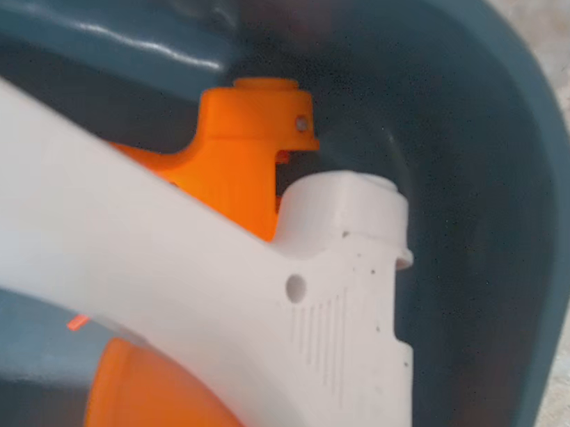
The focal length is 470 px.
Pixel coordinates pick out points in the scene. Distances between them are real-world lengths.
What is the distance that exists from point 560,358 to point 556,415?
0.85 inches

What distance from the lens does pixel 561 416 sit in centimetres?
16.8

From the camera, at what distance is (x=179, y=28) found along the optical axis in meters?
0.135

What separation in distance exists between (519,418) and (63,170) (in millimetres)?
97

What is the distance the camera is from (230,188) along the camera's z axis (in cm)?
11.5

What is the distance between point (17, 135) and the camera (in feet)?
0.215

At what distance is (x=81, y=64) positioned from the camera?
0.457ft

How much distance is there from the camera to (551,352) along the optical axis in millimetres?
91

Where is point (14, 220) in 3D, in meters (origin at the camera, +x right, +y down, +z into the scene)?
(-0.035, 0.001, 0.066)

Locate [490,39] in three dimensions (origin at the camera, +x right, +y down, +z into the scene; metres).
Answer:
(0.039, -0.030, 0.085)

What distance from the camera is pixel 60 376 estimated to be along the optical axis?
152 mm

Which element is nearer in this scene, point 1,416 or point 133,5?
point 133,5

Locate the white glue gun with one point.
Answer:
(192, 247)

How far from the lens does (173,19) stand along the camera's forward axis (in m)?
0.133

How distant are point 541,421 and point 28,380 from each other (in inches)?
7.05
